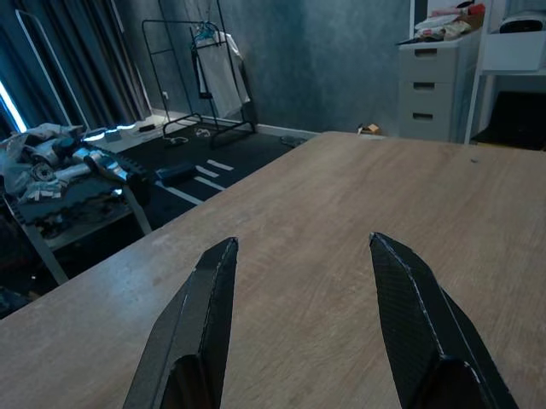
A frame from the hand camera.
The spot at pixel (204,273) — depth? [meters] 0.085 meters.
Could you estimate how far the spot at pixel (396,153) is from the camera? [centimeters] 64.9 centimeters.
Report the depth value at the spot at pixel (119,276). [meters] 0.464 meters.
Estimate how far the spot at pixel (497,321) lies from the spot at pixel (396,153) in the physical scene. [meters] 0.398 meters.
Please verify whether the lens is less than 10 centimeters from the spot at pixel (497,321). Nope.
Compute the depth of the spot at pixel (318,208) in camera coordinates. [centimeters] 52.9 centimeters.
